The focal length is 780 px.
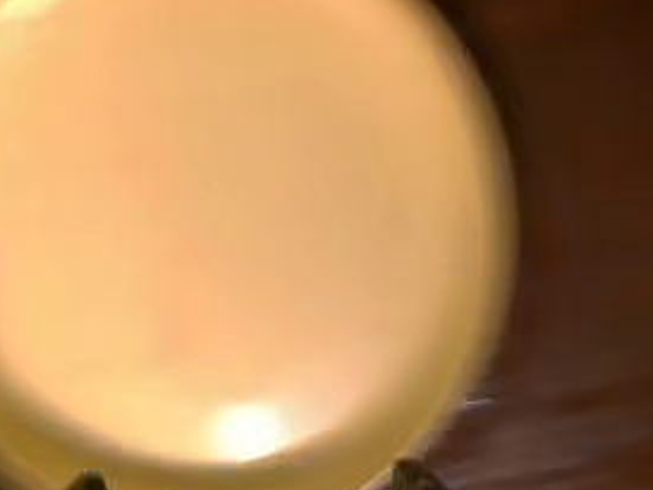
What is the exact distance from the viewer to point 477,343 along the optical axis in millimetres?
223

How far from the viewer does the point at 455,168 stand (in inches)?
8.45

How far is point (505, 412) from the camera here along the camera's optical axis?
0.741 feet

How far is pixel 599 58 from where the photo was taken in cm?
20.7

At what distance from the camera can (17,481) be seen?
0.816 ft

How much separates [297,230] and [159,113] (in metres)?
0.053

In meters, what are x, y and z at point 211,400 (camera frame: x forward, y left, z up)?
(0.234, 0.035, -0.047)

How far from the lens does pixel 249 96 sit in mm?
218

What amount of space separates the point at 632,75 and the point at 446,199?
55 mm

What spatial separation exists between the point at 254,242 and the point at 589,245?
0.090 metres

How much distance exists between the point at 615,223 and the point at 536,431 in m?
0.061

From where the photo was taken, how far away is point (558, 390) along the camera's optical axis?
0.730 feet

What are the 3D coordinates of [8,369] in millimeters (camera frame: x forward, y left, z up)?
(241, 103, -40)

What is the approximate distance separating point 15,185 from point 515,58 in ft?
0.491

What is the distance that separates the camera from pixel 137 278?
231 mm

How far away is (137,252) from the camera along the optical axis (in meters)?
0.229

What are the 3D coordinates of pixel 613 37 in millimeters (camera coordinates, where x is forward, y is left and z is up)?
(205, -71, 52)

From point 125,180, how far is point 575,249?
127 mm
